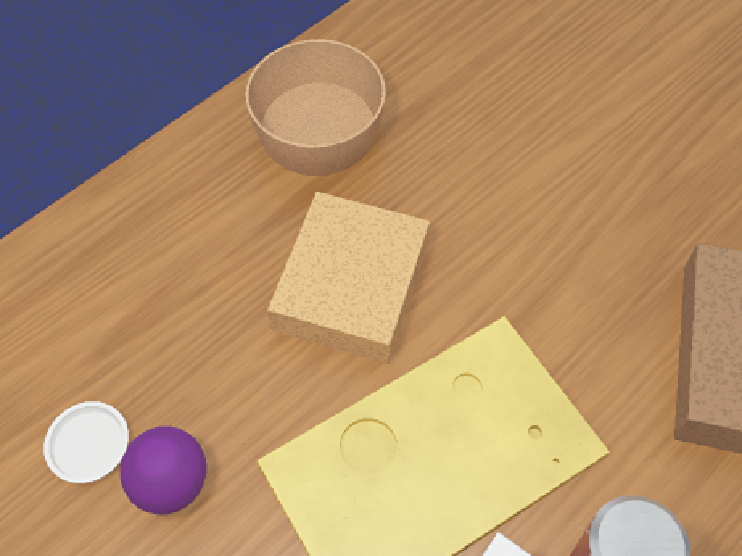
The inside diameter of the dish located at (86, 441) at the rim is 52mm.
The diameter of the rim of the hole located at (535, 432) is 10mm.
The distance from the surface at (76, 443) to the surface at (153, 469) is 94mm.
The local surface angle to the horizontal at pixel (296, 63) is 82°.
